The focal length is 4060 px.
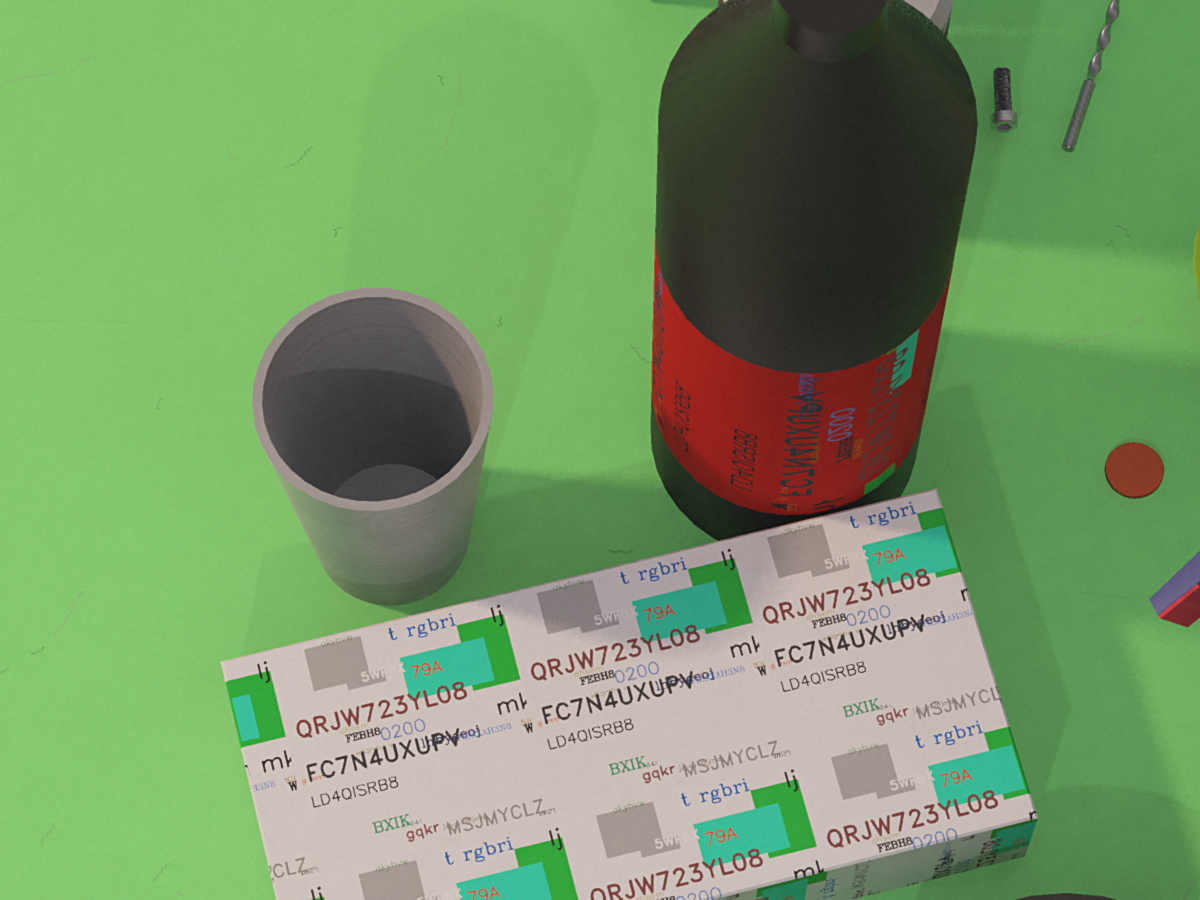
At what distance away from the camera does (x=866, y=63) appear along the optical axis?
1.061m

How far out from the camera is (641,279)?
4.445ft

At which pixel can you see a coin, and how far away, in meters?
[1134, 470], 1.327 meters

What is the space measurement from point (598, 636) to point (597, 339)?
5.01 inches

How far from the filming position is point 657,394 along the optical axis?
1273mm

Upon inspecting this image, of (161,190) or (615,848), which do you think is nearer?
(615,848)

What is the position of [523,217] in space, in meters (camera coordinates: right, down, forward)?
(-0.026, -0.078, 1.363)

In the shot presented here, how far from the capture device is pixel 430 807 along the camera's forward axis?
124.1 centimetres

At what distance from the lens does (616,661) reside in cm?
125.9

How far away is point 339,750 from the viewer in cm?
124.8

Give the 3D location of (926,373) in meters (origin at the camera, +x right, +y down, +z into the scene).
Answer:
(0.099, -0.023, 1.235)

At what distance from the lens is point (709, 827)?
1239 mm

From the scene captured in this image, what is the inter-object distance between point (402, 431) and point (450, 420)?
0.032 m

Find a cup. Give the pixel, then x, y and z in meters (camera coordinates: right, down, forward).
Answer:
[378,436], at (-0.071, -0.004, 1.308)

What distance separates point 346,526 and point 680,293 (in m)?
0.131

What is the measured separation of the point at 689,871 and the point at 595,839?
30 millimetres

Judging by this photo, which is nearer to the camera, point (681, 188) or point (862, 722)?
point (681, 188)

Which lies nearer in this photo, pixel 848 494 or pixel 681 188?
pixel 681 188

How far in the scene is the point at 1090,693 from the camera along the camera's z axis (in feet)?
4.268
